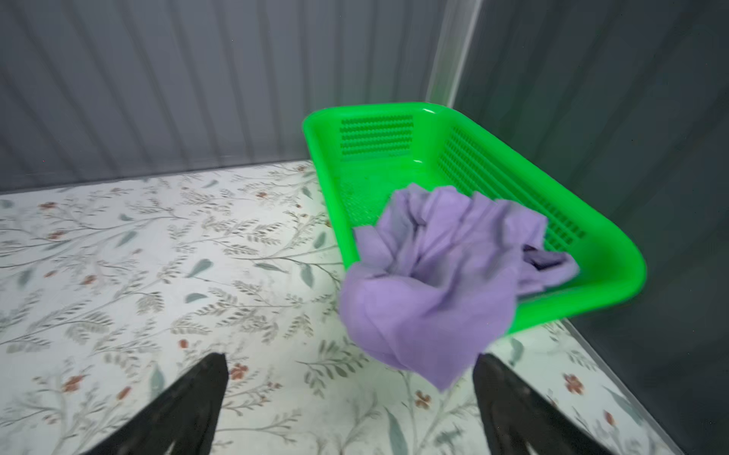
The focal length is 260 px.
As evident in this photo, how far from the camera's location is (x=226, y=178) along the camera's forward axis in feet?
1.440

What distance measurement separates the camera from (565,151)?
306mm

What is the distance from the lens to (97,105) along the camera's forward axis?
1.251ft

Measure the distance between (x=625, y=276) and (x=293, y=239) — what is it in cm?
33.6

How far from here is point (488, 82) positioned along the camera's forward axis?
1.337ft

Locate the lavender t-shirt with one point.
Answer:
[434, 276]

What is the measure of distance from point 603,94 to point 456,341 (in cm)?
29.7

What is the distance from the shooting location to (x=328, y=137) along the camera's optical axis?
1.381 feet

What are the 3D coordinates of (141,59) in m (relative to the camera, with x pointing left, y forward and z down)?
(0.299, 0.362, -0.216)

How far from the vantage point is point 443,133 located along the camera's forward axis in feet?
1.468

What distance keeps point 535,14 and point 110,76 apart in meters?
0.579

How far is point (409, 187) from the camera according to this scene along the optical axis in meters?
0.411

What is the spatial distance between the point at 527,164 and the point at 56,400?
1.710ft

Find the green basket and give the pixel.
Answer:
(591, 297)

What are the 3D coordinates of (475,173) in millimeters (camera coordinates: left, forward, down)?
(-189, 390, -68)

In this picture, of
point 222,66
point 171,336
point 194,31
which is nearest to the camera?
point 171,336

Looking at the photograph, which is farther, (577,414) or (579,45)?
(579,45)

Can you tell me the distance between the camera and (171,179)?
42.9 centimetres

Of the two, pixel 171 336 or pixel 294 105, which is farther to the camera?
pixel 294 105
